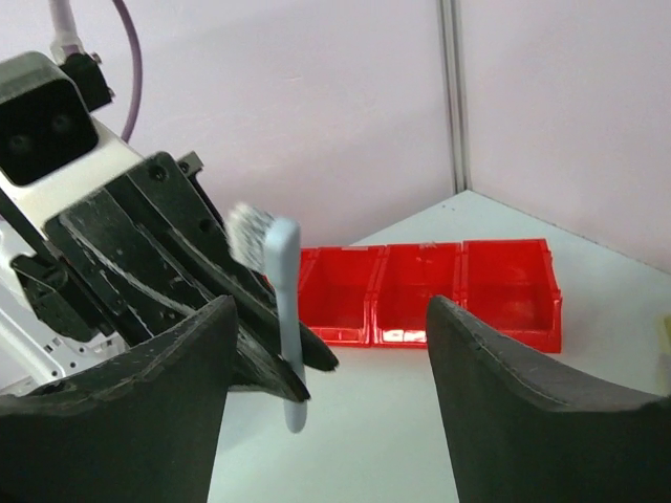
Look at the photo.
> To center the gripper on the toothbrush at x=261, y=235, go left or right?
left
